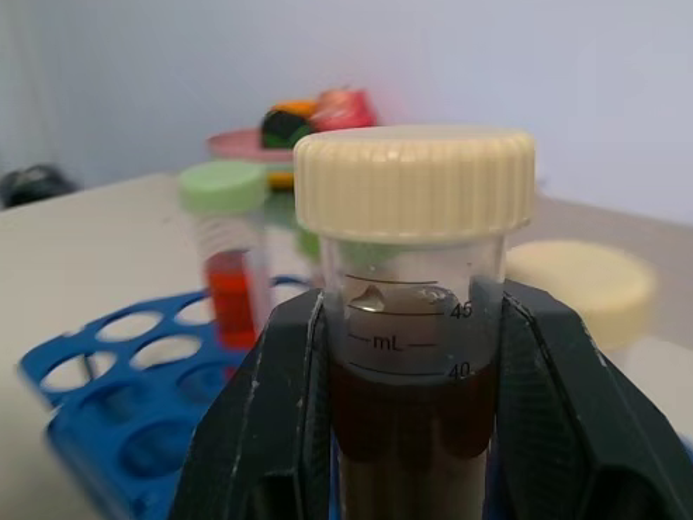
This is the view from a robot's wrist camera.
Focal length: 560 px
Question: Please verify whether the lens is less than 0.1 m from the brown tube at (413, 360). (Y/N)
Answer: Y.

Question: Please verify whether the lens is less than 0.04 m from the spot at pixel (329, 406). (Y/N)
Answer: N.

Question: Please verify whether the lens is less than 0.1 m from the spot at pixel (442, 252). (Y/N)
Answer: Y.

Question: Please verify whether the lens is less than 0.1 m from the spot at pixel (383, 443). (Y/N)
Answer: Y.

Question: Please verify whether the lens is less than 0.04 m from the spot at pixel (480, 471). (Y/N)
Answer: N.

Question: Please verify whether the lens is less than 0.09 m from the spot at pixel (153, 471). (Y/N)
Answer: N.

